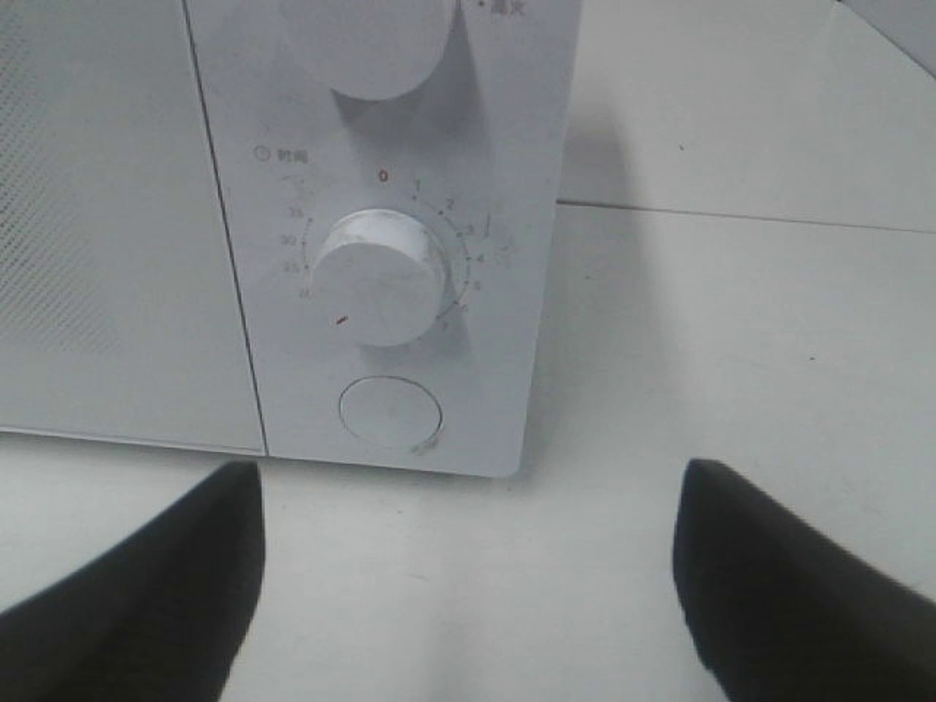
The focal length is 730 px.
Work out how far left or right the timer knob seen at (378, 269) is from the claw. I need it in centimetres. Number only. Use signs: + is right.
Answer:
-2
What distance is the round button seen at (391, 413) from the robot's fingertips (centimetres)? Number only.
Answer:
14
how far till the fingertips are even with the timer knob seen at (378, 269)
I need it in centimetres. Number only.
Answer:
9
